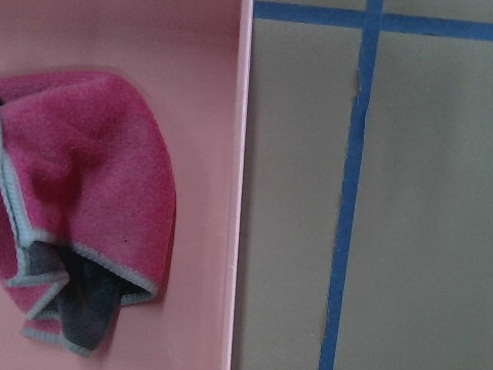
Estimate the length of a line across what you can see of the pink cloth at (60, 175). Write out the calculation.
Real size ~ 15.9 cm
Edges: (7, 78), (132, 303)
Size in pixels = sqrt((132 - 7)**2 + (303 - 78)**2) = 257 px
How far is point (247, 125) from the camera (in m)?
0.30
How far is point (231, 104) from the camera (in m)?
0.30
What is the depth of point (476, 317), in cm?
31.4
